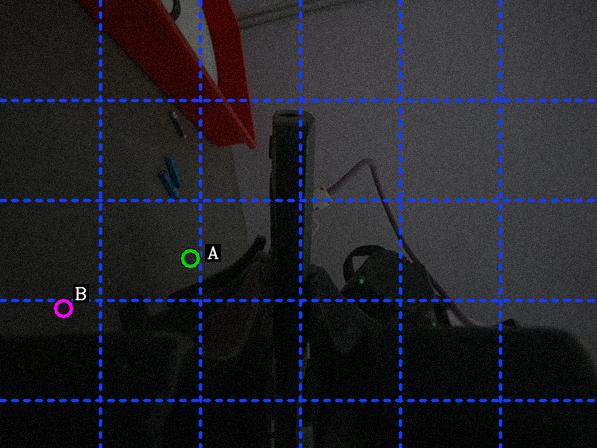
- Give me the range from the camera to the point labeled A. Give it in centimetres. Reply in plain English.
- The camera is 49.9 centimetres from the point labeled A.
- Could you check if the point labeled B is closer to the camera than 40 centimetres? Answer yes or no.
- yes
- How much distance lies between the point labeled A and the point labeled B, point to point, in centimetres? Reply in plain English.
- That's roughly 23.8 centimetres.
